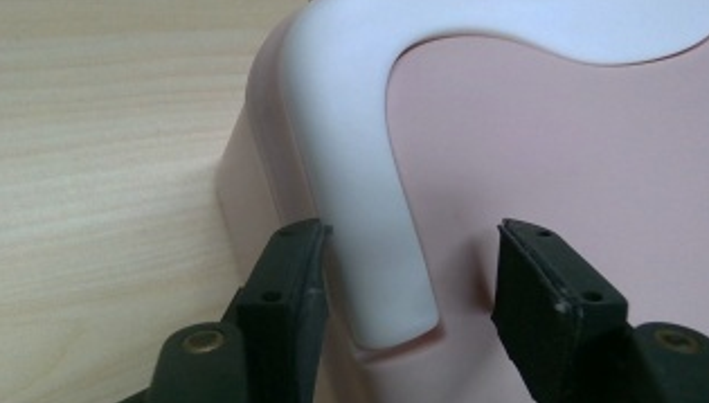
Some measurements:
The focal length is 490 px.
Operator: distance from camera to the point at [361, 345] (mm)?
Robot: roughly 97mm
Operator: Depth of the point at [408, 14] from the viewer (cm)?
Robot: roughly 11.2cm
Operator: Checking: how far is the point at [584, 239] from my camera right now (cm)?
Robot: roughly 13.5cm
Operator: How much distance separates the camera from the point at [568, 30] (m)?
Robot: roughly 0.142m
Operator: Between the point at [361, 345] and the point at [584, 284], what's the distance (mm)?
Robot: roughly 44mm
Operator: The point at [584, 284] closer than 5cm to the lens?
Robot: nope
